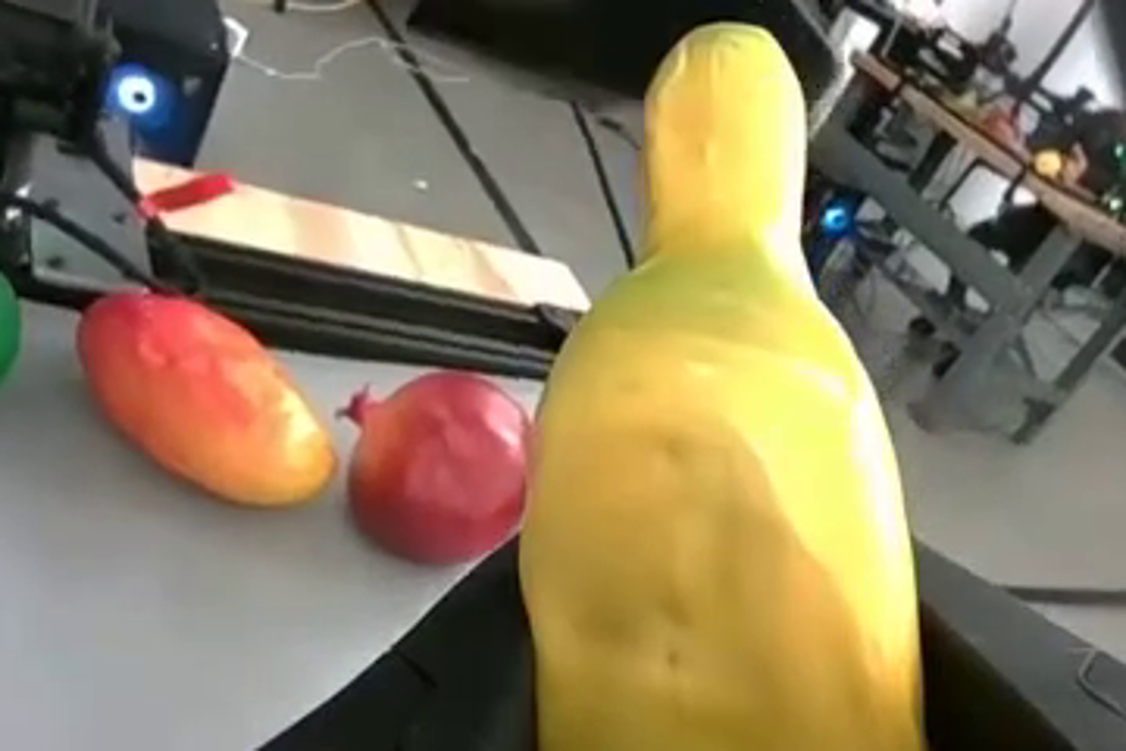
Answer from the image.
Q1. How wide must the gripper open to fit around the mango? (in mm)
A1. 59 millimetres

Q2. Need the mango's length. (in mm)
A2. 109 millimetres

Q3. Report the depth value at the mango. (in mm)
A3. 387 millimetres

